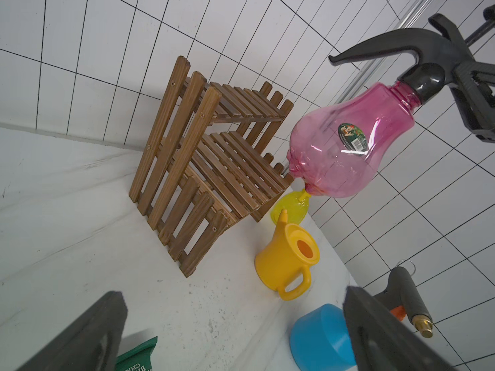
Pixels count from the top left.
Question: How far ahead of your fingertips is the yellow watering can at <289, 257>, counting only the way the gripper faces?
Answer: 26.4 cm

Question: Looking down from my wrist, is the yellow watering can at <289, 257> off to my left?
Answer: No

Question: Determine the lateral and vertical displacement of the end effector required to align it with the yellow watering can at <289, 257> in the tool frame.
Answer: 12.7 cm to the right, 25.7 cm down

